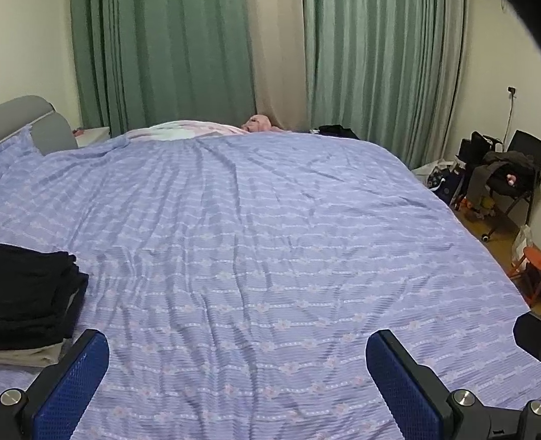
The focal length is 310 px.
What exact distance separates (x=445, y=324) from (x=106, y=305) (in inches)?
30.59

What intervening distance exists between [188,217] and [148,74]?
5.674 feet

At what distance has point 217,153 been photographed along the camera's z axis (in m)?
1.392

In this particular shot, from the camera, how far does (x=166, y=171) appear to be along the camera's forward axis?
119.9cm

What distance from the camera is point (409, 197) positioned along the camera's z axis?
1169mm

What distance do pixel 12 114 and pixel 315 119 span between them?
213.1 centimetres

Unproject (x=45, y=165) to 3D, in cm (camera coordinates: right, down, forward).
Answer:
(-86.3, -23.4, 96.6)

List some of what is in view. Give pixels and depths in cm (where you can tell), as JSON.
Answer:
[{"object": "folded beige garment", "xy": [10, 357], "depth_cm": 41.2}, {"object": "bed", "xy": [266, 254], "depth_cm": 78.6}, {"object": "orange stool", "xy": [538, 267]}]

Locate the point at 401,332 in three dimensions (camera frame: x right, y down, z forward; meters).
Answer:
(0.288, 0.235, 0.598)

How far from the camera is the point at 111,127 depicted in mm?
2178

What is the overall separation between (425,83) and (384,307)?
2432 millimetres

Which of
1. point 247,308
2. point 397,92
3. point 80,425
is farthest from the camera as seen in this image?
point 397,92

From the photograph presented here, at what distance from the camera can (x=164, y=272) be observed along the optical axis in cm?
69.6

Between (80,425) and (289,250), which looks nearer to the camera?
(80,425)

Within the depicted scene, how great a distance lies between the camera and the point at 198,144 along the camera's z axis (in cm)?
150.0

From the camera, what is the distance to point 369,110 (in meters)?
2.443

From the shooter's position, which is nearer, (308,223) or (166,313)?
(166,313)

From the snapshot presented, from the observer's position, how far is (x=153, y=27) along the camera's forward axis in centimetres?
186.9
